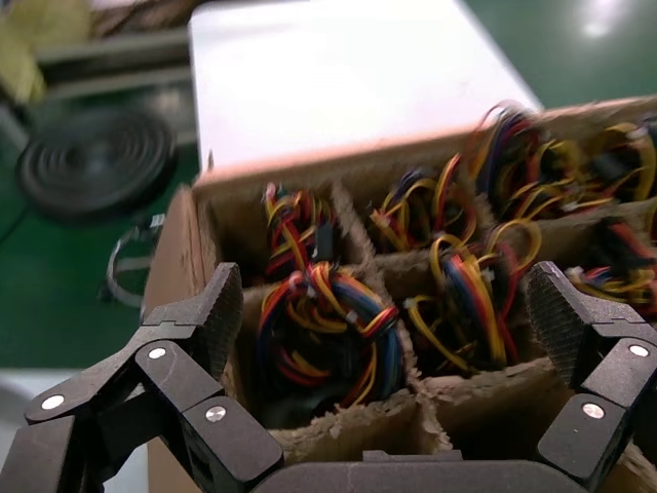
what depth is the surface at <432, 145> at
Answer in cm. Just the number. 31.7
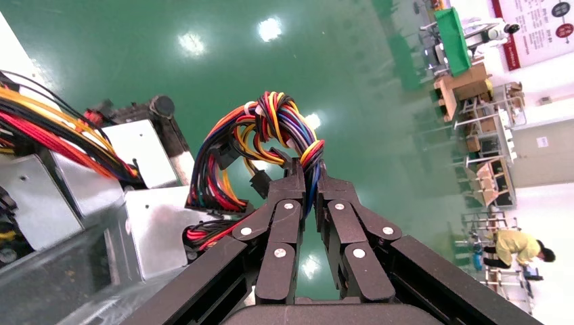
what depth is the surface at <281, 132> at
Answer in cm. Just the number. 15.5
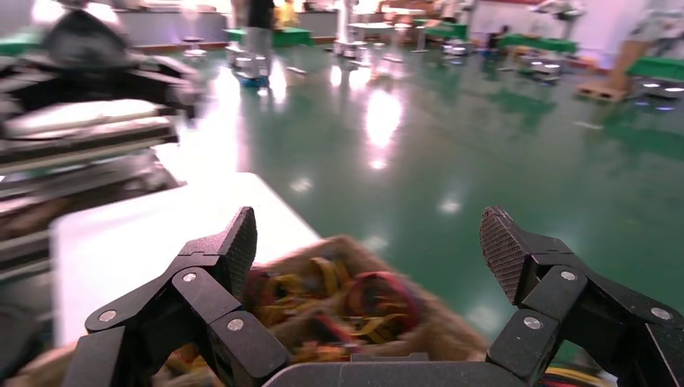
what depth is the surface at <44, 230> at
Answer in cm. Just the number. 130.4
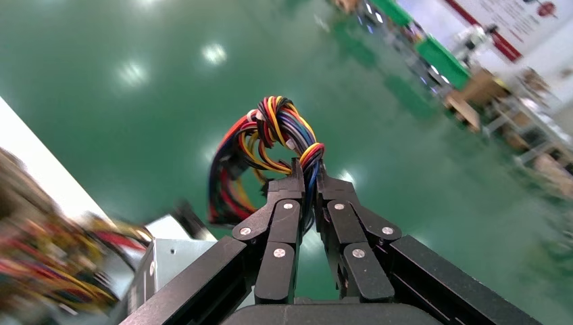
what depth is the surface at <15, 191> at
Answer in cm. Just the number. 33.7
